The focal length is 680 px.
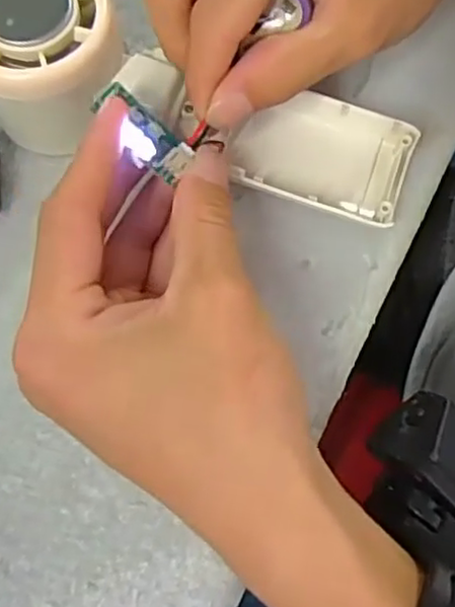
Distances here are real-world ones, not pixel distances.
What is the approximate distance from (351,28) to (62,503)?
180mm

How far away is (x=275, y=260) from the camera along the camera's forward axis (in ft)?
0.81

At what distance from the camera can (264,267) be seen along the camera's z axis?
0.25 metres

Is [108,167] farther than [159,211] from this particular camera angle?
No

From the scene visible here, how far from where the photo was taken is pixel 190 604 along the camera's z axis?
0.744 ft

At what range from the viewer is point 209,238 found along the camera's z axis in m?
0.20

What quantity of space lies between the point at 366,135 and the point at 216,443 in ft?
0.43

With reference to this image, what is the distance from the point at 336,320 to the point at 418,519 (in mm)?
69

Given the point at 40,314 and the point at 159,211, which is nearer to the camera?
the point at 40,314

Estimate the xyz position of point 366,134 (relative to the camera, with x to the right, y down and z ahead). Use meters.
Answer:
(0.052, -0.064, 0.248)

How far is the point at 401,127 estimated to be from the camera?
0.802ft

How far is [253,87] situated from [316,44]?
0.02 m

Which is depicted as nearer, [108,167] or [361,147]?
[108,167]

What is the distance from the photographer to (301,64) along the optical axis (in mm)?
210

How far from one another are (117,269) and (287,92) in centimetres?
8.0

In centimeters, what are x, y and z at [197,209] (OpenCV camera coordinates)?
(-0.9, -2.9, 20.4)

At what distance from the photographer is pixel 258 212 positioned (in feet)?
0.82

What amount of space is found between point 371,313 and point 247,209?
5.9 centimetres

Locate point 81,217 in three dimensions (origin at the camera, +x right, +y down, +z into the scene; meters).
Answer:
(-0.040, -0.024, 0.185)

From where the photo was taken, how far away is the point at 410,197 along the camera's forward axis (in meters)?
0.25

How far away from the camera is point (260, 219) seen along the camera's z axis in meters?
0.25
